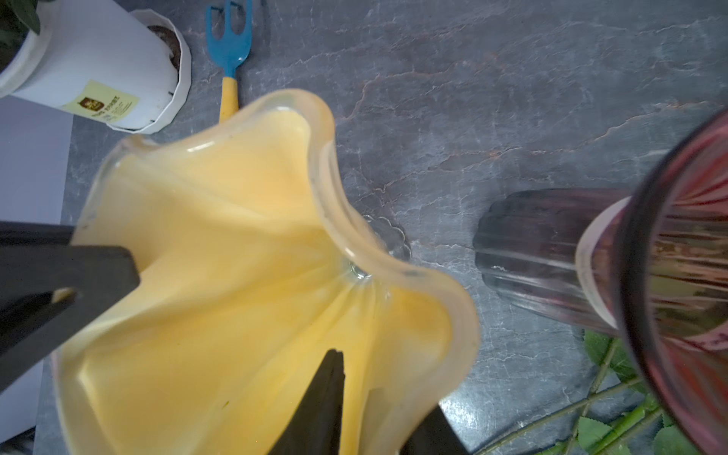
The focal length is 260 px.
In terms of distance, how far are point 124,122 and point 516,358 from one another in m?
0.533

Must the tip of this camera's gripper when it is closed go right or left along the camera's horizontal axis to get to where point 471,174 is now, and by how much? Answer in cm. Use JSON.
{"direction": "right", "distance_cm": 11.3}

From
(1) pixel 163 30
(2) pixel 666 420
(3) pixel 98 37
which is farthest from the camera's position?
(1) pixel 163 30

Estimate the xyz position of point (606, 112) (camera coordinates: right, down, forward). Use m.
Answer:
(0.238, -0.100, 0.252)

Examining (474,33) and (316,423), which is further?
(474,33)

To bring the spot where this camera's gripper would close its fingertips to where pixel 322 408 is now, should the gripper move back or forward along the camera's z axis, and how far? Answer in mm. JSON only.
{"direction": "back", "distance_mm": 29}

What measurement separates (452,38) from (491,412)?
1.238ft

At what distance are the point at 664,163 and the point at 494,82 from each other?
0.250 meters

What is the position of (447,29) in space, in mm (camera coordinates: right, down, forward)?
(92, -202, 288)

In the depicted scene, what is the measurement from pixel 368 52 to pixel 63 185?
0.523 m

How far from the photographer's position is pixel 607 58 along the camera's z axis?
0.253 metres

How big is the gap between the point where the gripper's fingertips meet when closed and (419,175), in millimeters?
225

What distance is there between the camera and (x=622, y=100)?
0.817 feet

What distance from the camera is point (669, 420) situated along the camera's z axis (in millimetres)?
228

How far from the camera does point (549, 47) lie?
26.5 cm

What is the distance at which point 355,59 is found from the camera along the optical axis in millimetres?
310

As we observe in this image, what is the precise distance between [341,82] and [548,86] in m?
0.226

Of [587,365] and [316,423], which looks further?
[587,365]

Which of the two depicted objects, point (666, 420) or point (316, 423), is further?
point (666, 420)

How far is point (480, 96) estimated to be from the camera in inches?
10.92

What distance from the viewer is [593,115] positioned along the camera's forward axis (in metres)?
0.254

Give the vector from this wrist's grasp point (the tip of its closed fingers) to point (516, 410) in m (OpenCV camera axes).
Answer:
(0.153, 0.129, 0.163)

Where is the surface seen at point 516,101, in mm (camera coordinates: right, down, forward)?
(160, -117, 269)

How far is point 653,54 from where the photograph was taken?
0.245 m

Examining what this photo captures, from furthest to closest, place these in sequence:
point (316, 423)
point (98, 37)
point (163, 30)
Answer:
point (163, 30) > point (98, 37) > point (316, 423)

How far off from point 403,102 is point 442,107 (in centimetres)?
4.4

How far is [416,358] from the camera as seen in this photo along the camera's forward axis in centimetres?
7.5
